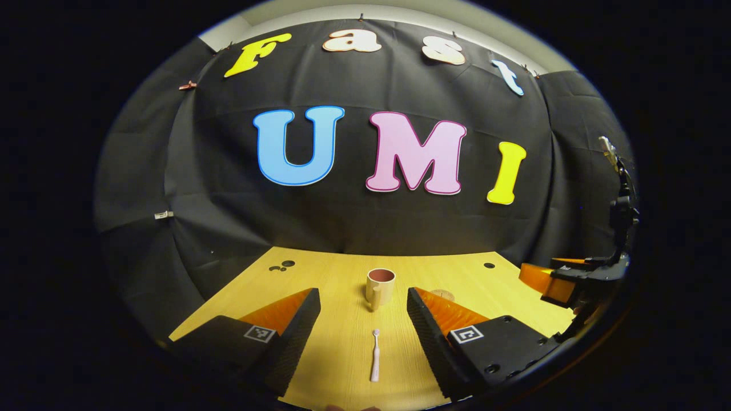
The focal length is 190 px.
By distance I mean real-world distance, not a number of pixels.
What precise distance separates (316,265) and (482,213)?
2.395 feet

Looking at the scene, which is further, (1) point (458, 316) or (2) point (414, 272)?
(2) point (414, 272)

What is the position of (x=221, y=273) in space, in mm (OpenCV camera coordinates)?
(-622, 318, 570)

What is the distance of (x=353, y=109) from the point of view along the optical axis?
53.2 cm

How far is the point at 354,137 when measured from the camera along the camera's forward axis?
0.56 meters

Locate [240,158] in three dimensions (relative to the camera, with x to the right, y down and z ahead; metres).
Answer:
(-0.482, -0.223, 0.566)

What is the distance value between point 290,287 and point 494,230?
891mm

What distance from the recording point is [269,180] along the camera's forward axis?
601 millimetres

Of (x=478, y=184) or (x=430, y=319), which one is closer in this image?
(x=430, y=319)

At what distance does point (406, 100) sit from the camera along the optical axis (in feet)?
1.70

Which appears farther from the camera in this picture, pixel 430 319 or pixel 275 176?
pixel 275 176

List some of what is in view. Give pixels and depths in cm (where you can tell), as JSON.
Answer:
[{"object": "wooden desktop", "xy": [343, 279], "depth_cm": 57.5}, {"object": "white toothbrush", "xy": [376, 357]}, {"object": "beige cup", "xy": [380, 287], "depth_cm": 41.1}]

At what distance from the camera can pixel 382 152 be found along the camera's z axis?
0.57m

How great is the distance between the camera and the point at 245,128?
20.70 inches

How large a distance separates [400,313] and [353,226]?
394mm

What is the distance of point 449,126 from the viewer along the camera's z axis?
53.8 cm

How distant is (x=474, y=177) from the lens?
1.992 ft

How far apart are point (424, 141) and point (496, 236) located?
0.62 metres
